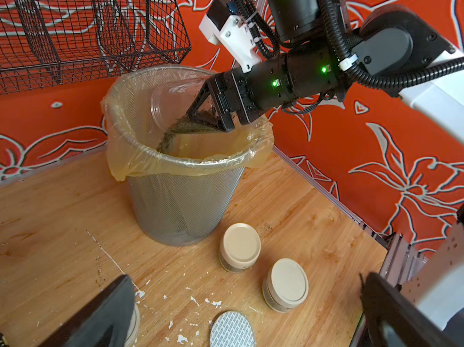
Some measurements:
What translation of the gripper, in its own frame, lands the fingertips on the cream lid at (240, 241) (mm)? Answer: left: 10 millimetres, down: 278 millimetres, forward: 288 millimetres
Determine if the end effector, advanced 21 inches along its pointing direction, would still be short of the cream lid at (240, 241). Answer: no
